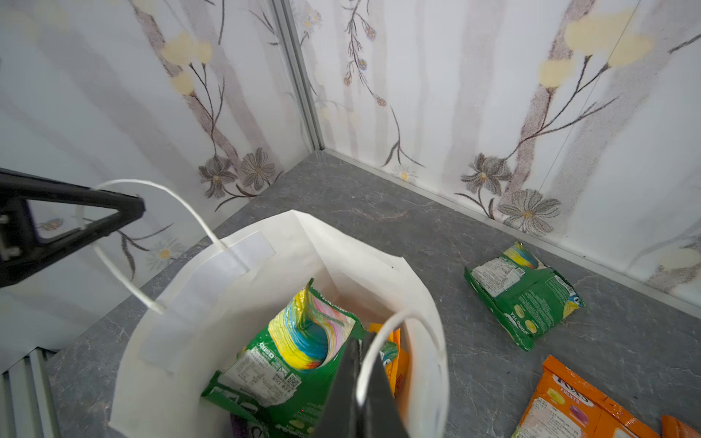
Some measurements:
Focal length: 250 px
Turned a quarter turn counterclockwise, would the orange packet at pixel 570,409 sit above the handle at pixel 152,304 in the picture?
Yes
Hand placement for shoving the orange packet at pixel 570,409 toward the gripper: left or right side of it, from the camera's view?
Right
A robot ignoring depth compares the image sizes of the handle at pixel 152,304 and the orange packet at pixel 570,409. Would it overestimate or underestimate the true size of the orange packet at pixel 570,409 relative to the handle at pixel 152,304?
Underestimate
If I tell someone to run a cable straight from the camera to one object, which needs more cable, the orange packet at pixel 570,409 or the handle at pixel 152,304?
The orange packet
